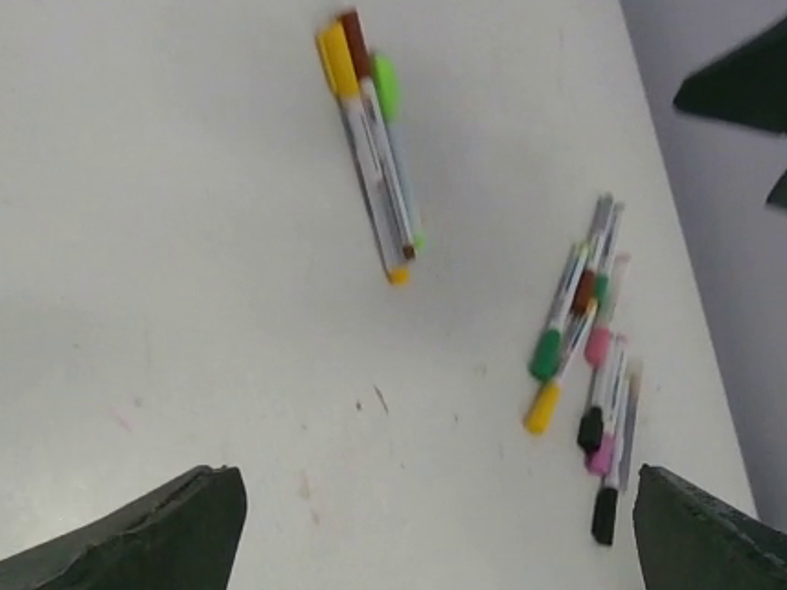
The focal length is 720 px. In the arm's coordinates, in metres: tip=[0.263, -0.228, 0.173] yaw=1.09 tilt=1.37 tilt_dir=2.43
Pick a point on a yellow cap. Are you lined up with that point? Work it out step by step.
Yellow cap: at (331, 39)
Spot straight below the gripper: (100, 558)
Gap right in the picture ≈ 0.061 m
Gap up in the picture ≈ 0.273 m
Picture right, in the arm's axes = (cos(yaw), sin(yaw)) = (cos(1.09), sin(1.09)) = (0.462, 0.887)
Picture up, in the arm's axes = (-sin(yaw), cos(yaw)) = (-0.887, 0.462)
Move = gap right * picture right + gap up * picture up = 0.061 * (0.462, 0.887) + 0.273 * (-0.887, 0.462) = (-0.214, 0.180) m
Goal = tip + move = (0.263, -0.228) + (-0.214, 0.180) = (0.049, -0.048) m
Length of the move = sqrt((-0.214)^2 + 0.180^2) = 0.280 m
Lined up (within 0.02 m)? 0.280 >= 0.02, so no
